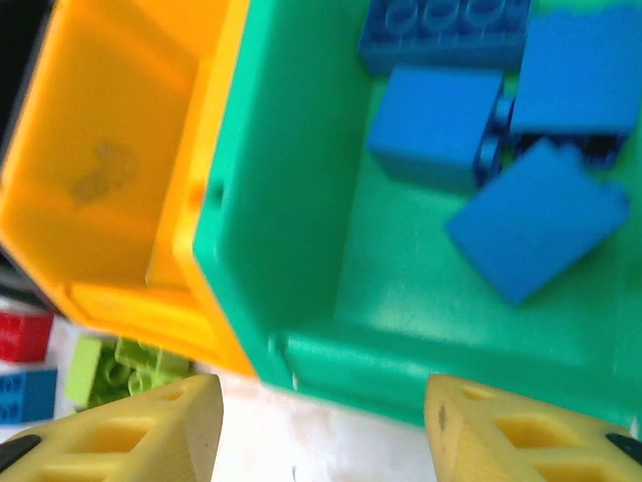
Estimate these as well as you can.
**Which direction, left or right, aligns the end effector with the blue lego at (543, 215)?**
Right, no doubt.

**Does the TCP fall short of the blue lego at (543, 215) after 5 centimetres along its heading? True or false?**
false

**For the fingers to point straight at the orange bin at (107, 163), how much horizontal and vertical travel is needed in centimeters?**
Approximately 11.0 centimetres to the left and 2.3 centimetres up.

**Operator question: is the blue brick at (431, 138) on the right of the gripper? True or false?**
true

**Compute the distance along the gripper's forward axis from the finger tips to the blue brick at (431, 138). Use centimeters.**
6.4 centimetres.

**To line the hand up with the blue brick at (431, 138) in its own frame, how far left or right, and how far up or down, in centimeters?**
In the gripper's frame, pointing the fingers straight at the blue brick at (431, 138) calls for a shift of 3.6 centimetres to the right and 4.8 centimetres up.

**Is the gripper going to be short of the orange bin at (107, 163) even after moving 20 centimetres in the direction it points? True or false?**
false

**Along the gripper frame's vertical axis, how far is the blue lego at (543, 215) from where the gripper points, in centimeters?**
The up/down offset of the blue lego at (543, 215) from the tool axis, in the gripper's frame, is 3.1 centimetres up.

